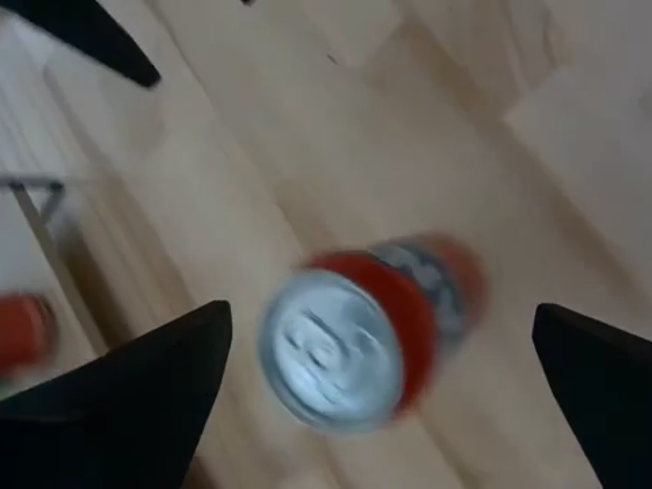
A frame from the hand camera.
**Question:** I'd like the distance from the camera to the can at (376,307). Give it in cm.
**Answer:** 13

